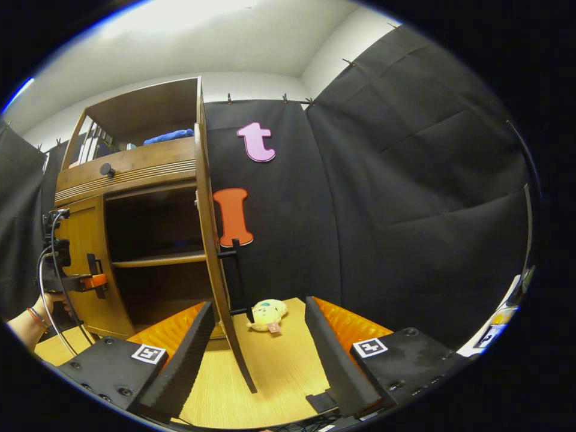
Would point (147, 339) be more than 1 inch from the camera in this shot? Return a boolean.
True
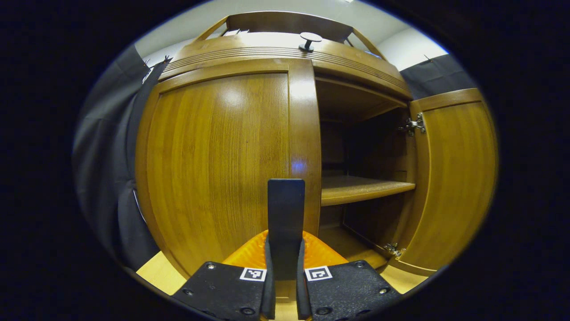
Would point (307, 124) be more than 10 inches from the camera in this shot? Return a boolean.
False
